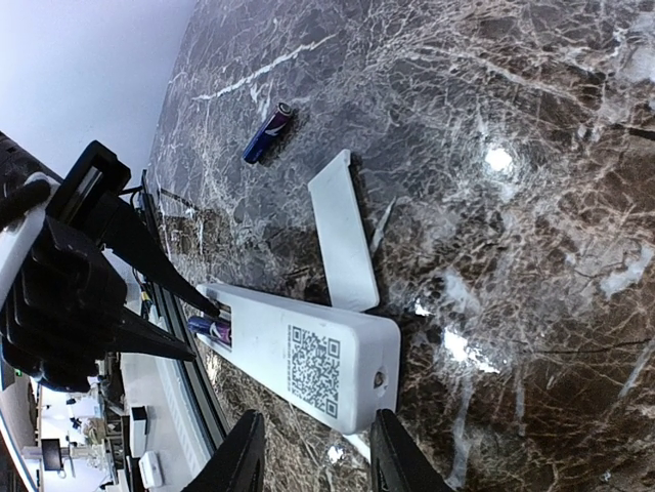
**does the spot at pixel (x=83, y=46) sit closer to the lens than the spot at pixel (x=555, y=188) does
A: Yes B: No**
B

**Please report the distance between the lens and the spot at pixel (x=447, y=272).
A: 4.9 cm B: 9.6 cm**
B

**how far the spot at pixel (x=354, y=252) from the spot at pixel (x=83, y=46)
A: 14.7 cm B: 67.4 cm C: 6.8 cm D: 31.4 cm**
B

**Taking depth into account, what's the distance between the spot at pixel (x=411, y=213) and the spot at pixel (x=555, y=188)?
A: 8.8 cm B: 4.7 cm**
B

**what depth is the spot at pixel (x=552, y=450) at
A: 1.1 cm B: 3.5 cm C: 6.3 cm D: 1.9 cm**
C

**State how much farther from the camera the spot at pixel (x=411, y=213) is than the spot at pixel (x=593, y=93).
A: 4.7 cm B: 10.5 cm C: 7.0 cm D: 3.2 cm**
A

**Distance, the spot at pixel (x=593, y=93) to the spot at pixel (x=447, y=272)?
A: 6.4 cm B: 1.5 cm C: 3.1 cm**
A

